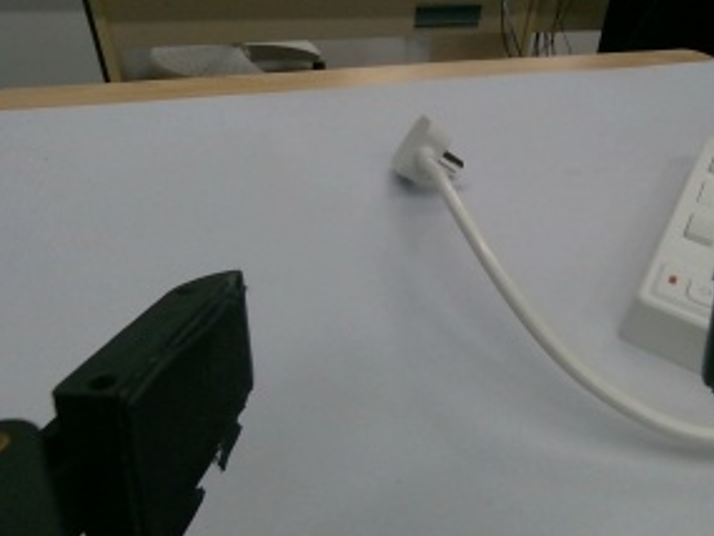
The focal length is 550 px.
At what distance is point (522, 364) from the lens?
0.223 m

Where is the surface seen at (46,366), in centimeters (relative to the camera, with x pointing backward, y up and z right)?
(-22.0, -3.8, -11.7)

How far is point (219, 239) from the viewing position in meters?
0.285

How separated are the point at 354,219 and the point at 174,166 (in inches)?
4.72

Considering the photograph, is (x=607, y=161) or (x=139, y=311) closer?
(x=139, y=311)

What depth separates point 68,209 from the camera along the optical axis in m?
0.302

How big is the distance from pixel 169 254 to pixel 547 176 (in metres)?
0.234

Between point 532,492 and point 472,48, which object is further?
point 472,48

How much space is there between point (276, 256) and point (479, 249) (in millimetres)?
106

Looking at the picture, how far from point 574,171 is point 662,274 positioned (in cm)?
14.2

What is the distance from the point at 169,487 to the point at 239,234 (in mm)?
226

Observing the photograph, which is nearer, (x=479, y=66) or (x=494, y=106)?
(x=494, y=106)

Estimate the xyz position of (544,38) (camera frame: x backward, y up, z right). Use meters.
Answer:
(-1.606, 0.705, 0.577)

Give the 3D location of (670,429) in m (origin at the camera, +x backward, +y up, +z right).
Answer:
(-0.185, -0.059, 0.113)

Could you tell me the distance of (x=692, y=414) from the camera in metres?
0.204

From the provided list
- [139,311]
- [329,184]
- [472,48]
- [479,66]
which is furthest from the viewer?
[472,48]

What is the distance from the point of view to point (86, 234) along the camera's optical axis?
28.6cm

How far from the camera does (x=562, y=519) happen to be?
0.563 feet

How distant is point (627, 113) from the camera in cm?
43.6

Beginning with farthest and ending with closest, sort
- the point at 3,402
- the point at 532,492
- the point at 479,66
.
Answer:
1. the point at 479,66
2. the point at 3,402
3. the point at 532,492

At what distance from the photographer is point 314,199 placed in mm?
317

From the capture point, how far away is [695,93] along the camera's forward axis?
48.3 centimetres

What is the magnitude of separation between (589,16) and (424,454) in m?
1.772
